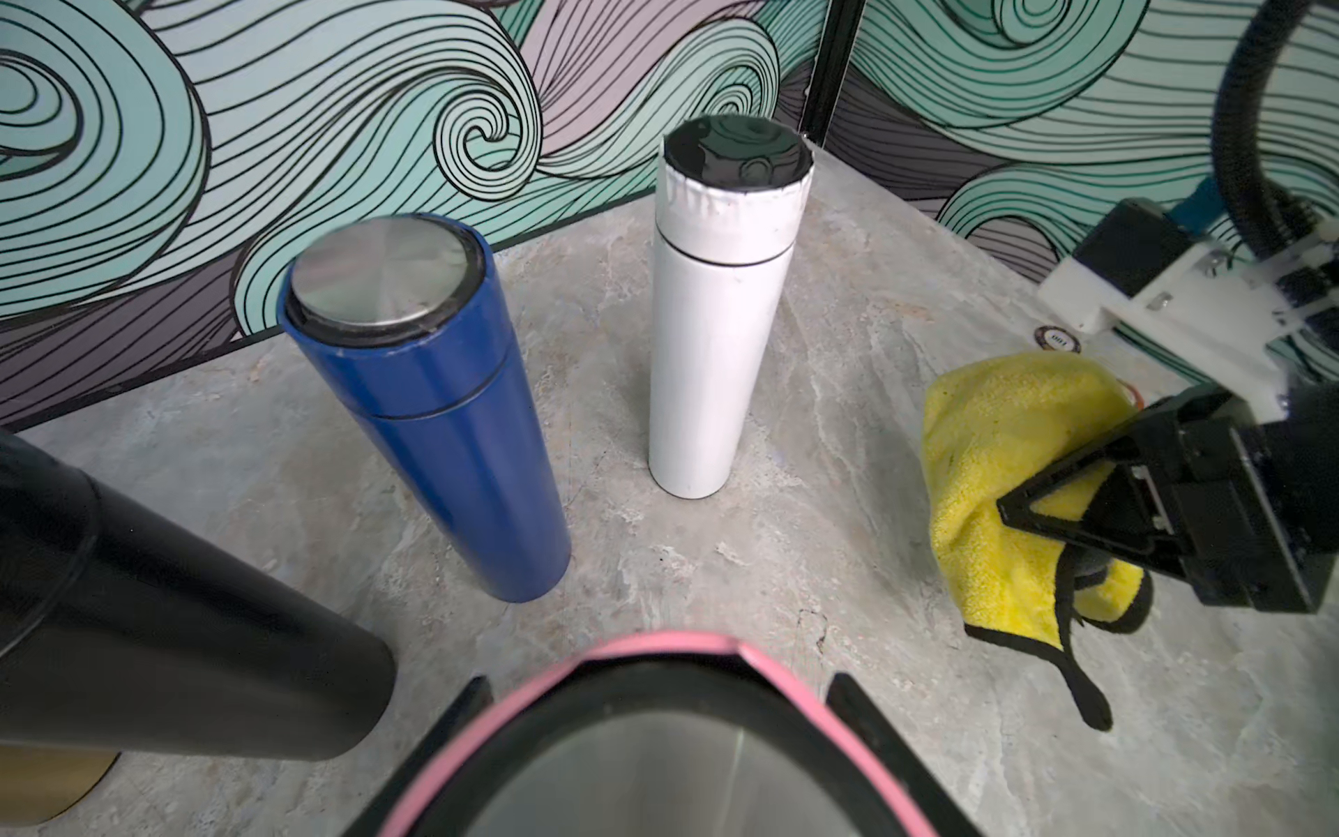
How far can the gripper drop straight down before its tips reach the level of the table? 21.2 centimeters.
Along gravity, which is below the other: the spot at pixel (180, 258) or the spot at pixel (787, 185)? The spot at pixel (180, 258).
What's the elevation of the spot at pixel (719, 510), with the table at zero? 0.0 centimeters.
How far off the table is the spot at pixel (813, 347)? 0.0 centimeters.
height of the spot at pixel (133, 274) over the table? 6.0 centimeters.
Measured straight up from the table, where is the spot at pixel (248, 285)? 2.3 centimeters.
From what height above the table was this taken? 31.9 centimeters.
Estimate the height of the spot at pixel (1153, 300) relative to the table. 19.8 centimeters.
